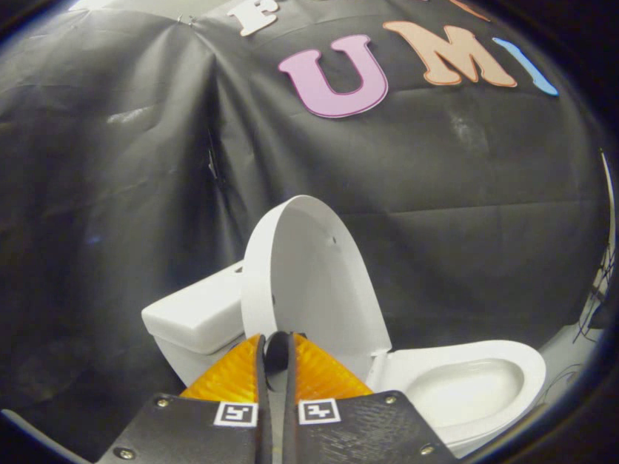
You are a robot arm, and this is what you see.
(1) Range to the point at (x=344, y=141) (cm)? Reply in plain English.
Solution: Approximately 66.2 centimeters.
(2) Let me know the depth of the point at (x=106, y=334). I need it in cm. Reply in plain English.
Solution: I'd say 33.0 centimeters.
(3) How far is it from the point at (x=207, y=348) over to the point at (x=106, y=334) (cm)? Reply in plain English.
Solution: Approximately 39.5 centimeters.
